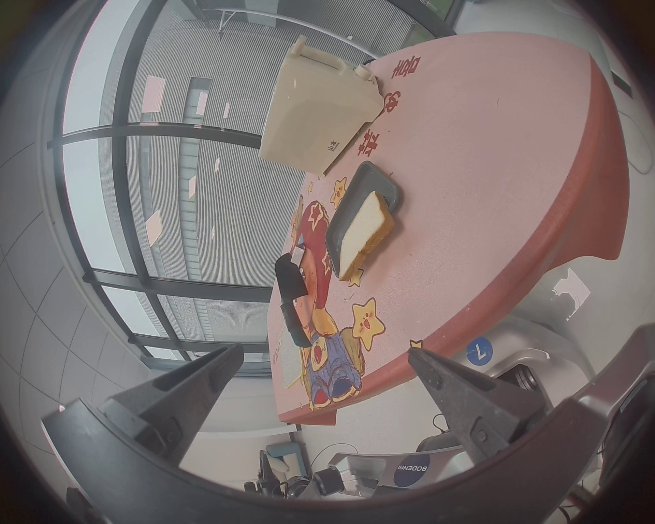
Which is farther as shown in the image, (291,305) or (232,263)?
(232,263)

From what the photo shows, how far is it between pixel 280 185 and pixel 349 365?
1.27m

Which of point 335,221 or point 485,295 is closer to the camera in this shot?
point 485,295

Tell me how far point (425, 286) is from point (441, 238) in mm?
46

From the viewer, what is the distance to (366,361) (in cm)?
20.8

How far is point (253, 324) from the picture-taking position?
2302 mm

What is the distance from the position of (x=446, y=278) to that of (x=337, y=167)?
1.012 ft

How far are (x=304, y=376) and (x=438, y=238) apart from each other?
42.6 cm

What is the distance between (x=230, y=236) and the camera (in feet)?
4.54

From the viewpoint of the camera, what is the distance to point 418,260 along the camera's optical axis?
0.16 metres

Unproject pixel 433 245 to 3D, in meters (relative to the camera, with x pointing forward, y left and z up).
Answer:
(0.147, -0.097, 0.015)

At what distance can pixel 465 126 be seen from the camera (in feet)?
0.36

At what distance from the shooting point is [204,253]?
1414 mm

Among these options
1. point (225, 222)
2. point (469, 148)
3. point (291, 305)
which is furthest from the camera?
point (225, 222)

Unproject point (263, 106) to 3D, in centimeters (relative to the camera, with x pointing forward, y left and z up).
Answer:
(82.7, 39.0, 94.7)

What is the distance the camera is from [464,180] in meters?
0.12

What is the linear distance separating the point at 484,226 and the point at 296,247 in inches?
16.32

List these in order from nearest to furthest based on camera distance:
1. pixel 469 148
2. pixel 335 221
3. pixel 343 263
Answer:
pixel 469 148 → pixel 343 263 → pixel 335 221

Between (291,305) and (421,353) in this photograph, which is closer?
(421,353)

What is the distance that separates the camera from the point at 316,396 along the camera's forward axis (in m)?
0.33

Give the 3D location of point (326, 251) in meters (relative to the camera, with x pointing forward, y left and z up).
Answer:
(0.355, 0.002, 0.020)

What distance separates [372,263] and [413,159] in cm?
13.5

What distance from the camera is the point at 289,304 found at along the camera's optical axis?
0.38m
